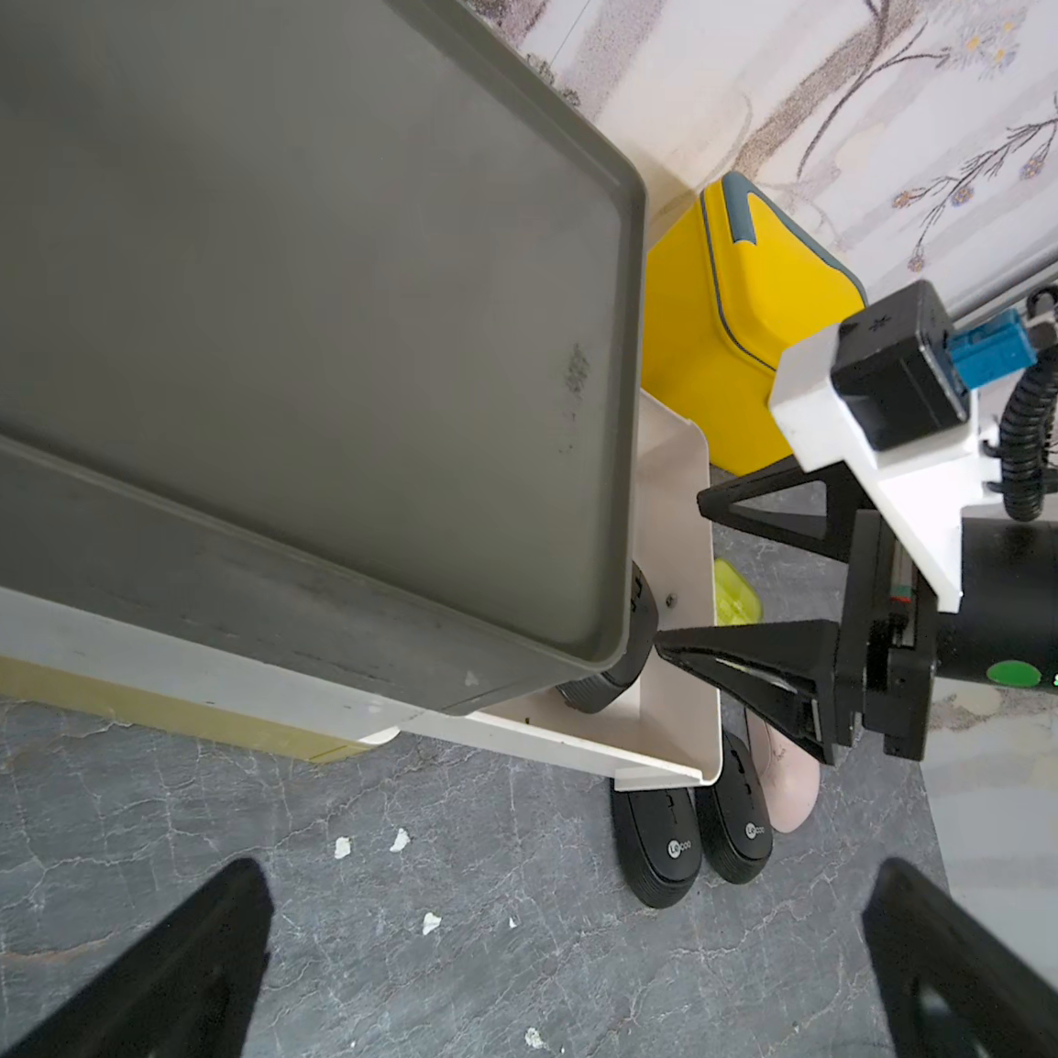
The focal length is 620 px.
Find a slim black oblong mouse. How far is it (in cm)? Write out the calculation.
Pixel: (654, 815)
Edges: (617, 848), (698, 838)
Apparent size = √((698 − 617)² + (848 − 838)²) = 82 px
Real size ≈ 5.6 cm
Distance from the camera = focal length × real size ÷ apparent size = 620 × 5.6 ÷ 82 = 42.3 cm
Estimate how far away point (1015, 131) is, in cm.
60.8
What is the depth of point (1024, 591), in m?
0.20
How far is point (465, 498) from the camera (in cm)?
15.0
